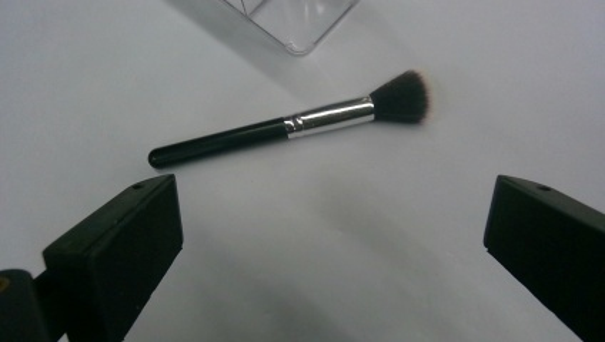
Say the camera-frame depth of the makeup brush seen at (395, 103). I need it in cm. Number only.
15.8

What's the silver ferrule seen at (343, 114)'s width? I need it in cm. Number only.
1.2

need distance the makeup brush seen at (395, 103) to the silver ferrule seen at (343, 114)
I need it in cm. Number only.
2.7

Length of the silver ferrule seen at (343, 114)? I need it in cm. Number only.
4.5

